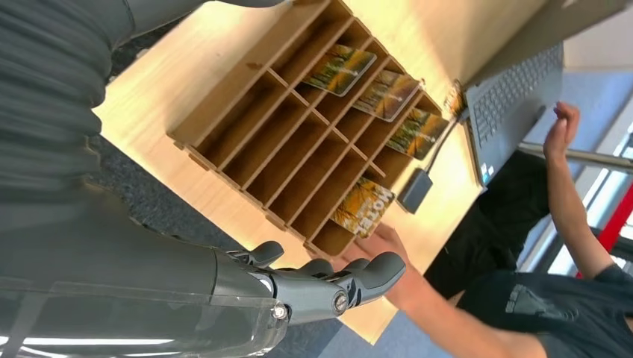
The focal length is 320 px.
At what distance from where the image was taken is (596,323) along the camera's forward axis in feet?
1.884

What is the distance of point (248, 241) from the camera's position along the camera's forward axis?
406 mm

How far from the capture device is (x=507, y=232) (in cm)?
81.6

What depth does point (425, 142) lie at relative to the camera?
37.1cm

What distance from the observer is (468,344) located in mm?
505
